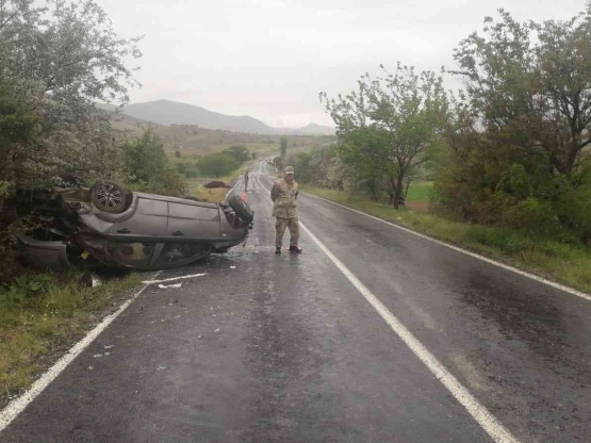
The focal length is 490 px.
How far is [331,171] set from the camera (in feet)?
162

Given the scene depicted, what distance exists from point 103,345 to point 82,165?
17.3 feet

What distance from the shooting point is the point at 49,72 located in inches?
366

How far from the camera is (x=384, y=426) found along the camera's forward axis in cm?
348

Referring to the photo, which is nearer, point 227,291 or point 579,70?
point 227,291

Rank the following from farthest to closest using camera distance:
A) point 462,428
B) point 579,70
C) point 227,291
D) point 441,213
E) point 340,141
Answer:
point 340,141
point 441,213
point 579,70
point 227,291
point 462,428

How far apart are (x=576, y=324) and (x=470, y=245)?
21.1ft

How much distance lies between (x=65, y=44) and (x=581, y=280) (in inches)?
401

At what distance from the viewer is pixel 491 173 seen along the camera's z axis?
12.2 meters

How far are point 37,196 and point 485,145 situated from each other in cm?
1006

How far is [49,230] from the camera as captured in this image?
763 cm

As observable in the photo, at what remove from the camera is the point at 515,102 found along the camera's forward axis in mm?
11035

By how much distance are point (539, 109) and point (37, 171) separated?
33.0 feet

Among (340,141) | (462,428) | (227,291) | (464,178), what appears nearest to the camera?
(462,428)

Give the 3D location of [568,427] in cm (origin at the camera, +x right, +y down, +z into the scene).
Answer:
(193, 146, 347)

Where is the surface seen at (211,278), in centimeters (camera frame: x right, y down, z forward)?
(-139, 94, 819)

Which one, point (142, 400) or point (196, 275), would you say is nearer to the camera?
point (142, 400)

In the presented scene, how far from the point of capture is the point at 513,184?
37.2 ft

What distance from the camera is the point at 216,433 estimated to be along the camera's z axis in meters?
3.39

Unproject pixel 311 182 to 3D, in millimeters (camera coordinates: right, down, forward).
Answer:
(2134, -5156, 65604)

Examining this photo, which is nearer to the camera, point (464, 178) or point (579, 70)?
point (579, 70)

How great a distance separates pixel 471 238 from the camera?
42.4 feet

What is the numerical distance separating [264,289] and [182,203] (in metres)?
2.55
